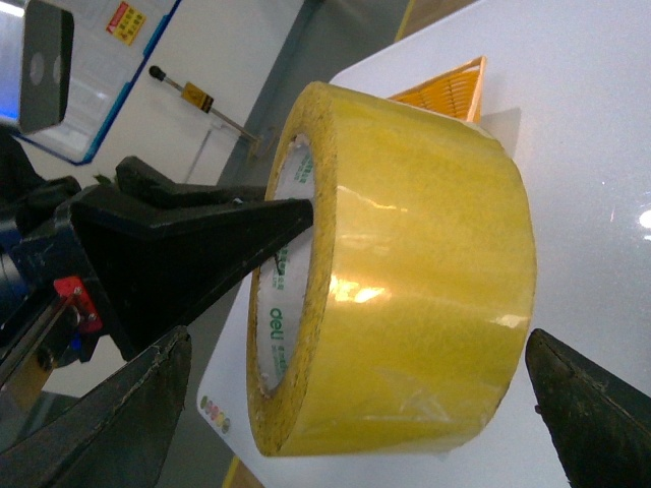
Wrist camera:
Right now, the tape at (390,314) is 1.0 in from the gripper tips.
